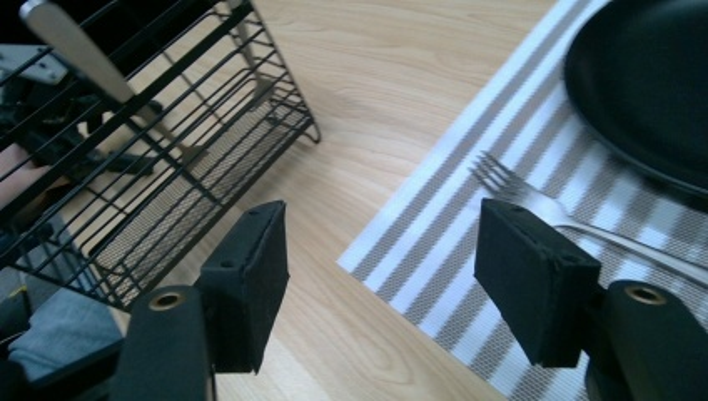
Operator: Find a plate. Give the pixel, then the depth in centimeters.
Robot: column 652, row 92, 23.6 centimetres
